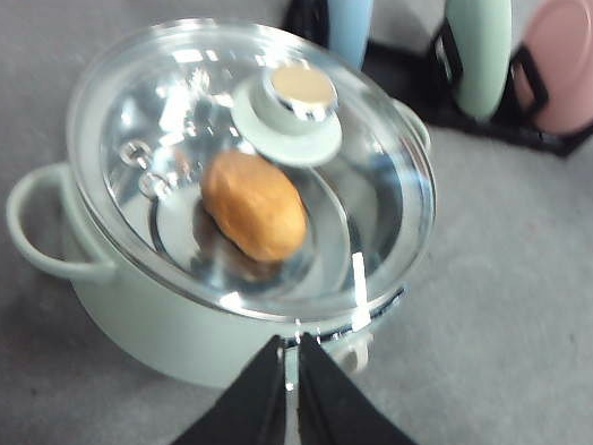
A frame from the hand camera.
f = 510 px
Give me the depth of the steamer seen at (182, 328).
I'd say 28.9 cm.
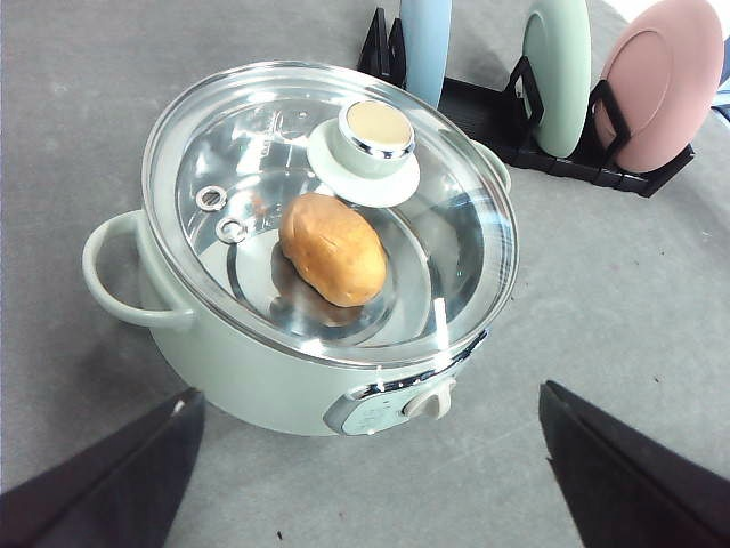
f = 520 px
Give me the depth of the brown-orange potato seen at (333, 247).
I'd say 35.8 cm.
